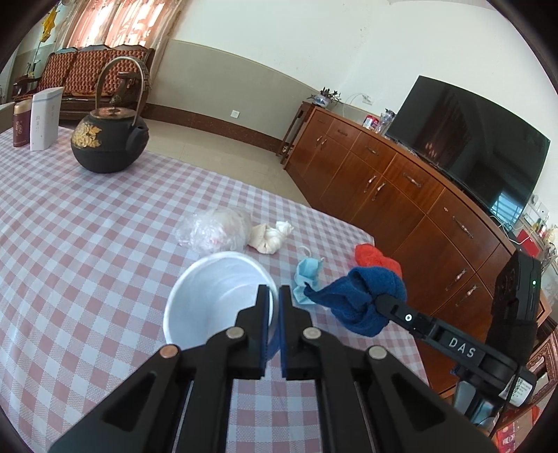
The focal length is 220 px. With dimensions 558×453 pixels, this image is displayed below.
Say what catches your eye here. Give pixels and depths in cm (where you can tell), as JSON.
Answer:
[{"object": "crumpled clear plastic bag", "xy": [212, 228]}, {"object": "white box", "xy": [43, 118]}, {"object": "white bin", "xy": [216, 296], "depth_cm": 14.3}, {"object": "TV", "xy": [467, 146]}, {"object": "black iron kettle", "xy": [108, 139], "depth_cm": 21.5}, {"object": "wooden sideboard", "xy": [401, 195], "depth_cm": 98.0}]

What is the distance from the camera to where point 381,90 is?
155.4cm

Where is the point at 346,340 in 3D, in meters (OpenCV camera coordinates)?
(0.088, 0.122, 0.222)

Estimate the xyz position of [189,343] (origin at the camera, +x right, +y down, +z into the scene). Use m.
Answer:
(-0.053, 0.068, 0.116)

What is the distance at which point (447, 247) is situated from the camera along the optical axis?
0.72 metres

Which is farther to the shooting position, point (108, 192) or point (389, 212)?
point (389, 212)

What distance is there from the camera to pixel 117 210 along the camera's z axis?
0.729ft

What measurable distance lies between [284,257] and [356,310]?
5.84 inches

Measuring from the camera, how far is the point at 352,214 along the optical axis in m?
1.29

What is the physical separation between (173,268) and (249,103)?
2.46m

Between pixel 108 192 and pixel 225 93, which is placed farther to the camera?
pixel 225 93

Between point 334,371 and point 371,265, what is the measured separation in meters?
0.28

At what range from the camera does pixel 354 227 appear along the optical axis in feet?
1.63

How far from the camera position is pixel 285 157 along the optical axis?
88.87 inches

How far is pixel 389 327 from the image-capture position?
267mm

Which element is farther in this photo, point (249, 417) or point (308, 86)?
point (308, 86)

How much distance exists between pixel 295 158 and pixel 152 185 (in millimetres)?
1916

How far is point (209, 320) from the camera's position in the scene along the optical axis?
13.7cm
